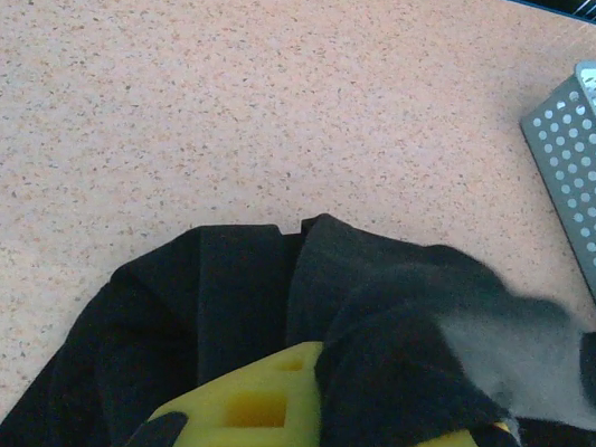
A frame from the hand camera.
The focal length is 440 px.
Q1. Tell me the distance between the camera and the spot at [538, 145].
A1. ~0.429 meters

Q2. Which is further off, the spot at [219, 427] or the spot at [527, 266]?
A2. the spot at [527, 266]

Q3. What is the distance between the camera and the spot at [8, 18]?
A3. ~0.321 meters

Q4. From where this photo was taken, how far away is the spot at [180, 212]?
A4. ~0.313 meters

